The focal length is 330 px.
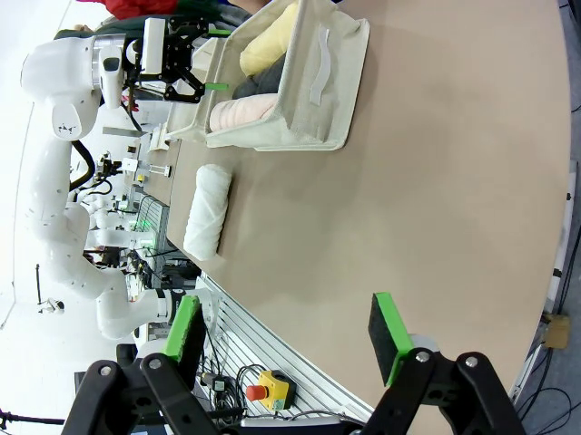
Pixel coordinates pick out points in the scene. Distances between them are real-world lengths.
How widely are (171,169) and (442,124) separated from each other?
196.6 cm

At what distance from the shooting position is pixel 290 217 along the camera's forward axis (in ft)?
1.773

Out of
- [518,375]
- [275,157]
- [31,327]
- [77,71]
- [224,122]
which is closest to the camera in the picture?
[518,375]

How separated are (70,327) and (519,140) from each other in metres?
4.809

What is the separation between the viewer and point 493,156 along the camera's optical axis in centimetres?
27.7

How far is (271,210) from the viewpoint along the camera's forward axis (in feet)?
1.944

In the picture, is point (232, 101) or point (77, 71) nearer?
point (77, 71)

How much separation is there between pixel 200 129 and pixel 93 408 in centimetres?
62.0

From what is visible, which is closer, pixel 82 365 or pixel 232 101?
pixel 232 101

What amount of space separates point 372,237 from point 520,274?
0.618 ft

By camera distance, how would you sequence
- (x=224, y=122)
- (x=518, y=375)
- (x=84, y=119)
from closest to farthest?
1. (x=518, y=375)
2. (x=84, y=119)
3. (x=224, y=122)

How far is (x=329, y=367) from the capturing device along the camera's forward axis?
0.422m

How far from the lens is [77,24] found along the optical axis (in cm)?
176.8

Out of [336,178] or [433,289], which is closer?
[433,289]

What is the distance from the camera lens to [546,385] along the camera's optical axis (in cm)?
80.3

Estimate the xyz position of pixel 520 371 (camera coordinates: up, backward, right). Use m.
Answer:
(-0.133, -0.225, 0.207)

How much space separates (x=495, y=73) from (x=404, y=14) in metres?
0.181

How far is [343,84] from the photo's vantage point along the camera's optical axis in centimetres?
43.7

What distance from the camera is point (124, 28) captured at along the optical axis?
61.27 inches

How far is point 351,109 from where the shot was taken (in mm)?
436

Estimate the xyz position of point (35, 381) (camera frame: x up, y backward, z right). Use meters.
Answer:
(-1.845, -2.668, -2.984)

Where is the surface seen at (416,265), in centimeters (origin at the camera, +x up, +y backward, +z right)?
(-4.6, -34.0, 13.6)

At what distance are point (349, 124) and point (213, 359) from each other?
959 mm
